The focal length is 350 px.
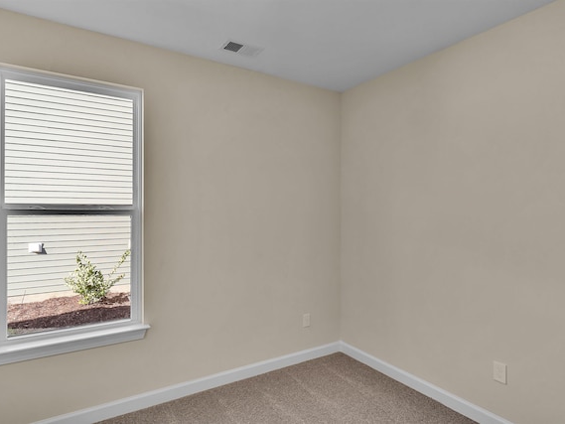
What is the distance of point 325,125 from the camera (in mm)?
3379

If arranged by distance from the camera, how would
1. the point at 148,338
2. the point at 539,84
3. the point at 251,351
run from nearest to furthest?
1. the point at 539,84
2. the point at 148,338
3. the point at 251,351

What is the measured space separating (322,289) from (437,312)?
3.57ft

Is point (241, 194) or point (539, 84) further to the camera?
point (241, 194)

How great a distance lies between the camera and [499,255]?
2230mm

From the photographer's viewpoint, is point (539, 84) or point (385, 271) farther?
point (385, 271)

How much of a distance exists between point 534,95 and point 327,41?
1.31 metres

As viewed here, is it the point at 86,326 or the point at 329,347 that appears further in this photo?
the point at 329,347

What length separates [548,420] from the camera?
2.00 metres

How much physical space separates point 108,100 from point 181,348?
1840 mm

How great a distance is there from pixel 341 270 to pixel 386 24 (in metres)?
2.18

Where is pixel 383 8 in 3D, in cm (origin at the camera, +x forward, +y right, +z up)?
(202, 58, 116)

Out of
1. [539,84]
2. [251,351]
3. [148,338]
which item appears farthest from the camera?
[251,351]

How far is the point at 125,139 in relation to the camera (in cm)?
244

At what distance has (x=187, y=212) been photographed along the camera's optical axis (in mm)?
2649

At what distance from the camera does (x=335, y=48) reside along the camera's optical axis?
253 cm

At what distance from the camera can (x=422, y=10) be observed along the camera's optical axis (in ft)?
6.69

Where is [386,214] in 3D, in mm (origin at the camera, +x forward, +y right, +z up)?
(3017, 890, -26)

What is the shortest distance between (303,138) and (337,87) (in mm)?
607

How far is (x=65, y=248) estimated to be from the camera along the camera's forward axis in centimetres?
225

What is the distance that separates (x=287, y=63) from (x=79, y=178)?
1.73 m

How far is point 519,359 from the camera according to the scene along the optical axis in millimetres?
2129

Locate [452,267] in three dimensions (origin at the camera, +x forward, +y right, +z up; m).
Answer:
(2.51, 1.21, -0.40)
